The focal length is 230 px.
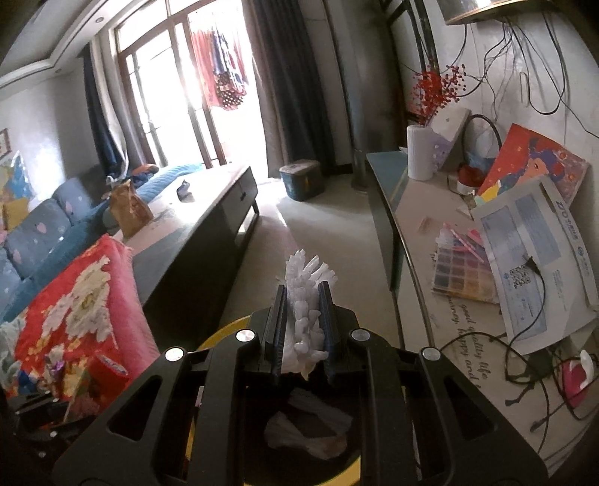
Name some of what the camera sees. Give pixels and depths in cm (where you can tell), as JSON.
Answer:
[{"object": "low dark cabinet", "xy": [210, 224], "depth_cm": 94.3}, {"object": "long side table", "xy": [419, 239], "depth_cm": 49.1}, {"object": "bin", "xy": [224, 330]}]

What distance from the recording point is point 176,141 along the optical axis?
2252 millimetres

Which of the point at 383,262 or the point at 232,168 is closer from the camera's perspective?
the point at 383,262

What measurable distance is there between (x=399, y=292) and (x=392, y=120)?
1.304m

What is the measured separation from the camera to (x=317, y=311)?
0.108 meters

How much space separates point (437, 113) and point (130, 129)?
2959 mm

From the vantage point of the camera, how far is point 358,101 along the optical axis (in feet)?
4.349

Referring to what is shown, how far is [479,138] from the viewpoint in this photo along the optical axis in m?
0.550

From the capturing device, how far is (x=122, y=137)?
1.913 metres

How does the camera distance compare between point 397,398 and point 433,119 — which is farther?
point 433,119

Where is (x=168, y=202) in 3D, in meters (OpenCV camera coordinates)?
(-0.769, -0.208, 1.187)

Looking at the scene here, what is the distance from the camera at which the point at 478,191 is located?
51.5 centimetres

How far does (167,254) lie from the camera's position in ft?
2.320

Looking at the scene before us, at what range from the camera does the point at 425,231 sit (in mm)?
507

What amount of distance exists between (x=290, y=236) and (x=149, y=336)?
1.102m

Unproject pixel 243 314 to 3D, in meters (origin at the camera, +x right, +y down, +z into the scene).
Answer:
(-0.253, 0.343, 0.977)

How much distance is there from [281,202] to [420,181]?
1.240 m

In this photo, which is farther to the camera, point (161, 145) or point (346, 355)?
point (161, 145)
